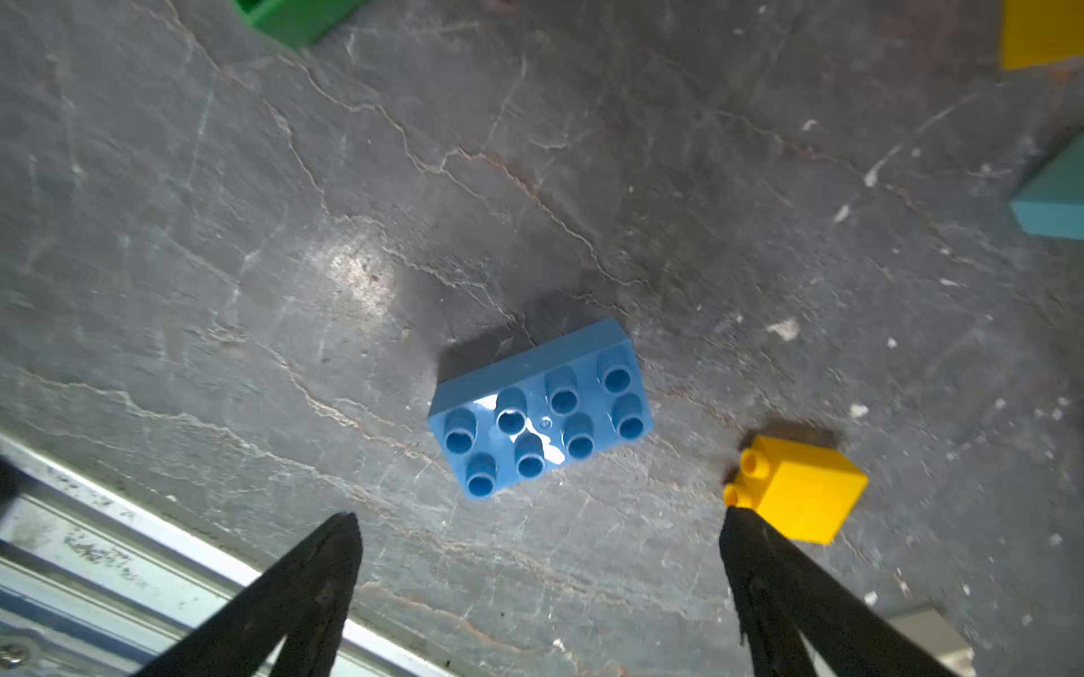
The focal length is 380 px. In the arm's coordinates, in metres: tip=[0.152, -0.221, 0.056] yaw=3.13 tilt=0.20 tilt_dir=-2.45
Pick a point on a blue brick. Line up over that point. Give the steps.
Blue brick: pixel (540, 416)
Going straight down, the gripper lands at: (531, 478)
Error right in the image ≈ 0.003 m
Error up in the image ≈ 0.017 m
Image right, in the arm's axes = (cos(yaw), sin(yaw)) = (cos(3.13), sin(3.13)) = (-1.000, 0.012)
Image up, in the arm's axes = (-sin(yaw), cos(yaw)) = (-0.012, -1.000)
Move = error right × image right + error up × image up = 0.003 × (-1.000, 0.012) + 0.017 × (-0.012, -1.000) = (-0.003, -0.017) m
Target = tip + move = (0.152, -0.221) + (-0.003, -0.017) = (0.149, -0.238) m
Length of the move = √((-0.003)² + (-0.017)²) = 0.017 m
Lined up before the move (within 0.02 m)? 0.017 < 0.02, so yes
